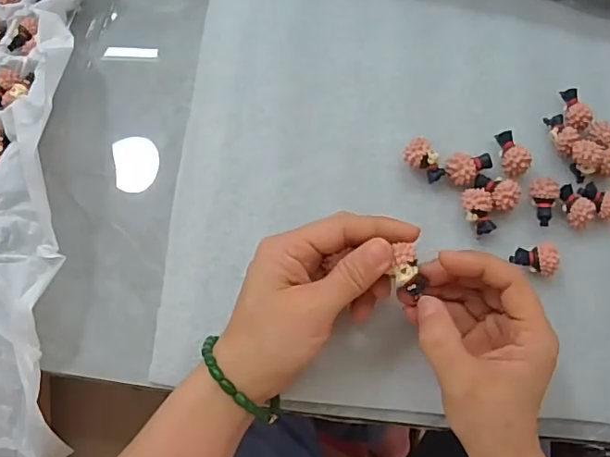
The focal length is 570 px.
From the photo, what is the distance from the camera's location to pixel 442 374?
26.4 cm

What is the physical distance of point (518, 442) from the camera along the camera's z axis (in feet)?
0.861

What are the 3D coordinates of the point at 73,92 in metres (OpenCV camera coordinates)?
(-0.166, -0.105, 0.387)

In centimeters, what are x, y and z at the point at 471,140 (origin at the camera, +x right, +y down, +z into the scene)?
(10.8, -6.0, 36.0)

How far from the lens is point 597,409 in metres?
0.314

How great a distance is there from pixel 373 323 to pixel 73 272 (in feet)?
0.636

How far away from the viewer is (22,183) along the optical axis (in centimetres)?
33.4

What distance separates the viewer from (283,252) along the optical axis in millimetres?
287

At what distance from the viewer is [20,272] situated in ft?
1.055

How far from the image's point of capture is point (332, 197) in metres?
0.357

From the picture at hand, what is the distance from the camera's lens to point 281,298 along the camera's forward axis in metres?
0.271

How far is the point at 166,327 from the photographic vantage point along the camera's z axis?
333 millimetres

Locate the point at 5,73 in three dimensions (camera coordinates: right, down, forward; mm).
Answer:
(-211, -120, 361)
